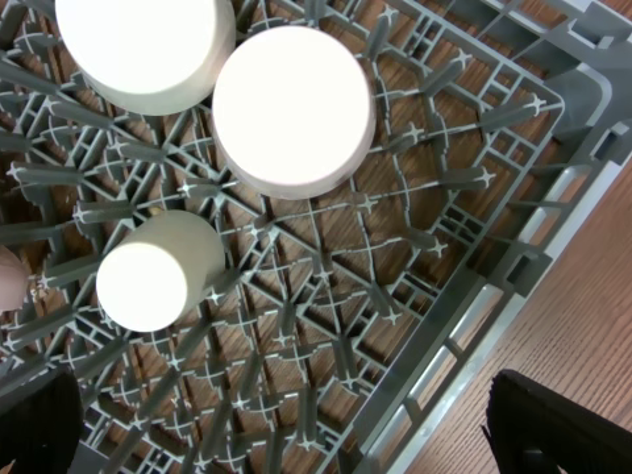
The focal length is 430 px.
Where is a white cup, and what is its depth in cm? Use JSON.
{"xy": [159, 269], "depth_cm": 25.7}
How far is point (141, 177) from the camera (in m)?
0.360
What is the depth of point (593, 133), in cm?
28.1
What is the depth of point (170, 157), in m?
0.359
